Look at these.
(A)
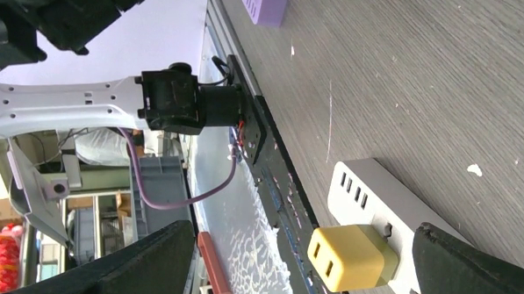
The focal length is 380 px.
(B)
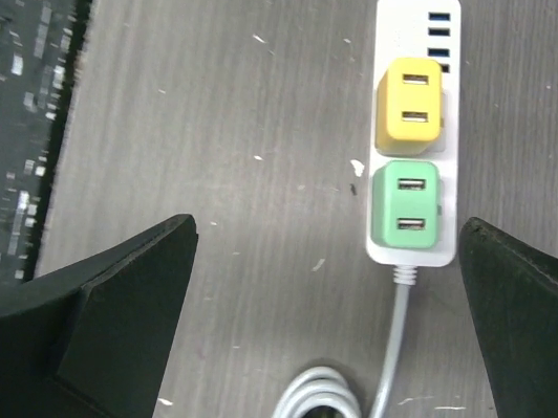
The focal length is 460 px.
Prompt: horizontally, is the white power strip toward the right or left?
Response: Right

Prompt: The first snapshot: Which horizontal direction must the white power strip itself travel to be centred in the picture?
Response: Left

